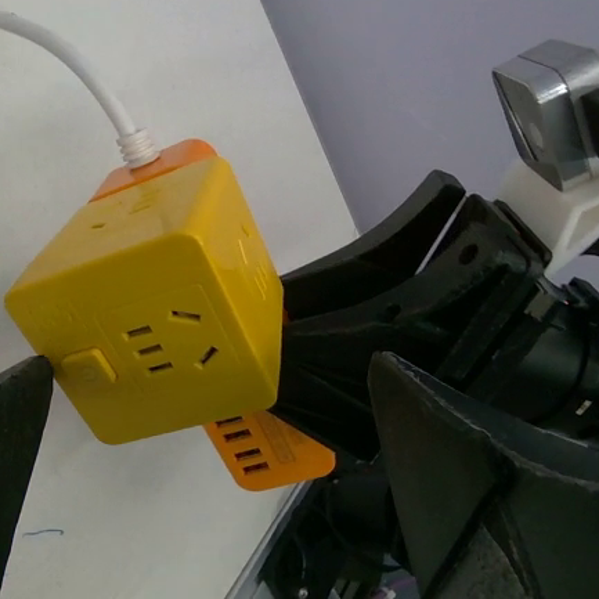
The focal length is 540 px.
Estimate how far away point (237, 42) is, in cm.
50.4
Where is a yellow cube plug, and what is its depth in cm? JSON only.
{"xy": [152, 309], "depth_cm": 13.3}
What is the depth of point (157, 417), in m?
0.150
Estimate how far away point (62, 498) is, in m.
0.299
